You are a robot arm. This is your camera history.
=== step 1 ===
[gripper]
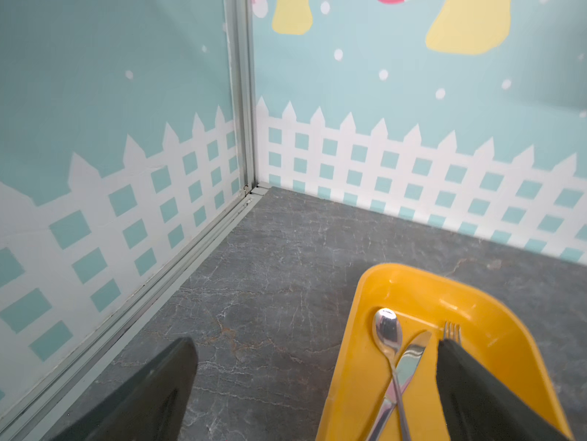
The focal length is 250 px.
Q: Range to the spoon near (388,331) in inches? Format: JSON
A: {"answer_in": 10.6}
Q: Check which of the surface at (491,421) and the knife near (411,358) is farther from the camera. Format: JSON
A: {"answer": "knife near (411,358)"}
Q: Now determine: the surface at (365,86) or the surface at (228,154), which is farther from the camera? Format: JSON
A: {"answer": "surface at (228,154)"}
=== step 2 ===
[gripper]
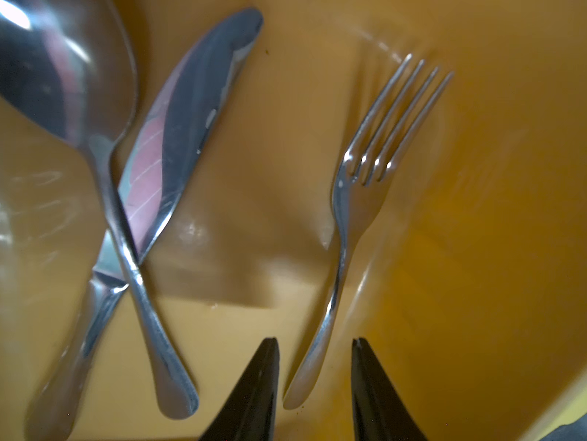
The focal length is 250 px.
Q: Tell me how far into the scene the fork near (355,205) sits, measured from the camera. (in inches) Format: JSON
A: {"answer_in": 3.7}
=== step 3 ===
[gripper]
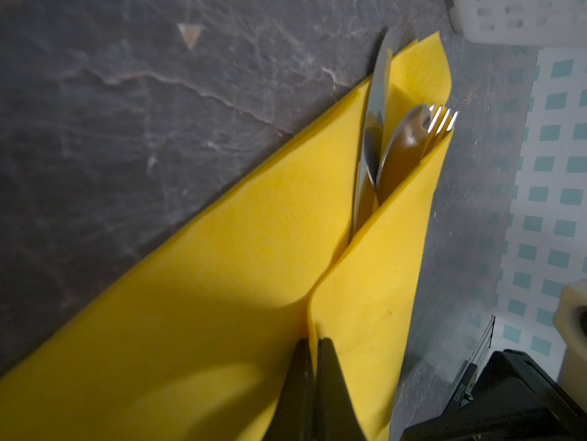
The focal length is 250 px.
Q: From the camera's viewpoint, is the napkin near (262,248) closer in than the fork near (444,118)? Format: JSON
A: {"answer": true}
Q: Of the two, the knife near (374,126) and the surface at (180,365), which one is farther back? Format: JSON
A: {"answer": "knife near (374,126)"}
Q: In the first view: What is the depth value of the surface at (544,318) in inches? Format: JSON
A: {"answer_in": 11.8}
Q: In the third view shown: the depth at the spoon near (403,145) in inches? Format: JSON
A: {"answer_in": 4.4}
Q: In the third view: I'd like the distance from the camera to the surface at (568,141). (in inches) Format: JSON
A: {"answer_in": 17.5}
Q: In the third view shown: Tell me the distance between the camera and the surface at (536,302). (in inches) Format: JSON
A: {"answer_in": 19.4}
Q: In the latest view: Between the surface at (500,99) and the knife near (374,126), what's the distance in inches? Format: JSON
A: {"answer_in": 11.7}
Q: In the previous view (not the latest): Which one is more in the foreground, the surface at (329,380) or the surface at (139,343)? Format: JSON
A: {"answer": "surface at (139,343)"}
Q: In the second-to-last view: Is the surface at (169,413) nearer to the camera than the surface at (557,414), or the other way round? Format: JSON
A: {"answer": "surface at (557,414)"}
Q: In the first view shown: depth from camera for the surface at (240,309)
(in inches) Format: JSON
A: {"answer_in": 12.1}
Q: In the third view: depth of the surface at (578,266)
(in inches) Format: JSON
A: {"answer_in": 17.5}
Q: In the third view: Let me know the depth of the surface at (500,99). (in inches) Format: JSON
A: {"answer_in": 10.9}
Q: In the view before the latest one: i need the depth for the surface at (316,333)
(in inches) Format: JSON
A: {"answer_in": 4.8}
